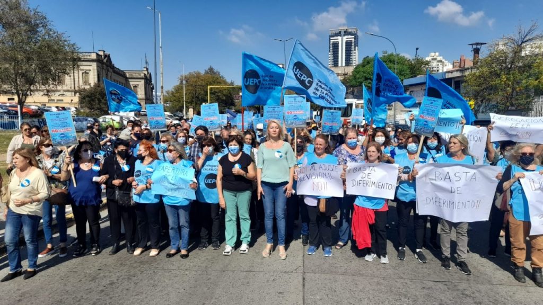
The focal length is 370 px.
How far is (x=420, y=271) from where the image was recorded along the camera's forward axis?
4707 millimetres

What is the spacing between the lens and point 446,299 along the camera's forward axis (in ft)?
13.1

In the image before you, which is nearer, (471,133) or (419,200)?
(419,200)

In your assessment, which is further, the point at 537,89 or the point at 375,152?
the point at 537,89

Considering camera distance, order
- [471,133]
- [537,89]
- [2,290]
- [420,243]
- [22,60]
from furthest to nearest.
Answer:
1. [22,60]
2. [537,89]
3. [471,133]
4. [420,243]
5. [2,290]

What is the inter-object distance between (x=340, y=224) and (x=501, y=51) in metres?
18.7

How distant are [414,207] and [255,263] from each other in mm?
2360

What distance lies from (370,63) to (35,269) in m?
56.7

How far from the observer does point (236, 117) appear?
19.0 m

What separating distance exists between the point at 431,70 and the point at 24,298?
68.5 metres

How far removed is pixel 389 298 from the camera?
4016 millimetres

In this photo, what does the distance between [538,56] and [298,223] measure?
18795mm

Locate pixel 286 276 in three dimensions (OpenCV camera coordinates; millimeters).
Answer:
(180, 1529, 4574)

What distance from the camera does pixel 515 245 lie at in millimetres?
4520

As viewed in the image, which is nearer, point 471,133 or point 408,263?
point 408,263

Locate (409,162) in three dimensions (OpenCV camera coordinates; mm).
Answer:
(2011, 151, 5414)

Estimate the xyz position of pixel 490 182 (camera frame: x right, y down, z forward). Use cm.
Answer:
(278, 38, 470)

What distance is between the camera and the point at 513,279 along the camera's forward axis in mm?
4516

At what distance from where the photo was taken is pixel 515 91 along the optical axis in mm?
19438

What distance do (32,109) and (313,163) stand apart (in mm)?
41088

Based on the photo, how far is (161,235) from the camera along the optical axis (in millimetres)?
6164

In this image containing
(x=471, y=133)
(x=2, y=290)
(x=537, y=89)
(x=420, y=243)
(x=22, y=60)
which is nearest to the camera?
(x=2, y=290)

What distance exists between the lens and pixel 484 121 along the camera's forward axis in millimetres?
9453
